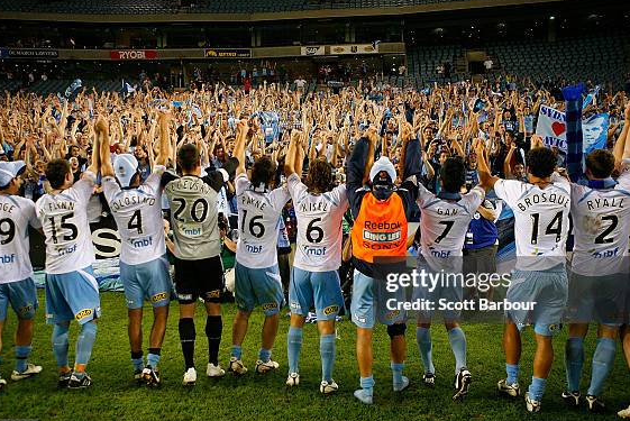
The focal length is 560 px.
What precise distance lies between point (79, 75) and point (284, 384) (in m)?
41.9

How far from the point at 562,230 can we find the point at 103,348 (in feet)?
17.6

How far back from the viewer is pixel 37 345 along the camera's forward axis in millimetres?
6957

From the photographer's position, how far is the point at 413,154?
5.54 metres

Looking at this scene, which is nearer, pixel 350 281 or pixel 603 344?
pixel 603 344

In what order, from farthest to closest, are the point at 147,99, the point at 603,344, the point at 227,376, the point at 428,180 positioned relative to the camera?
the point at 147,99, the point at 428,180, the point at 227,376, the point at 603,344

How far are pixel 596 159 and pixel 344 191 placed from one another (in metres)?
2.36

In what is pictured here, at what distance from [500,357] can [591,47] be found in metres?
34.5

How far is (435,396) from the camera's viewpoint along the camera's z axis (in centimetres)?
548

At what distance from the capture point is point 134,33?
44.1 metres

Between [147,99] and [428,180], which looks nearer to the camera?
[428,180]

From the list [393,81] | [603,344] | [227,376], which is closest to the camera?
[603,344]

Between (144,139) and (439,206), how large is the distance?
756 centimetres

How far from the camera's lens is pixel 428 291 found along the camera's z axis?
18.8ft

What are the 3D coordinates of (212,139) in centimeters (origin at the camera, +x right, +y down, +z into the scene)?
(-230, -159, 1262)

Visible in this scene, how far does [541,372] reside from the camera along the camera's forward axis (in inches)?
198

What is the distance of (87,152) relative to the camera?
37.9 feet

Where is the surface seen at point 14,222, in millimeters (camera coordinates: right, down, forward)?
(-3052, 126, 5658)

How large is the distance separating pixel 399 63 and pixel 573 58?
1175 cm

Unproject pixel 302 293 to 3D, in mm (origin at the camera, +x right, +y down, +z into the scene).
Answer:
(-126, 849, 5718)

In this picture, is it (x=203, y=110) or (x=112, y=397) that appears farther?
(x=203, y=110)

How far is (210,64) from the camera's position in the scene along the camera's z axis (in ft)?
142

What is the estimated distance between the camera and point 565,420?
493 centimetres
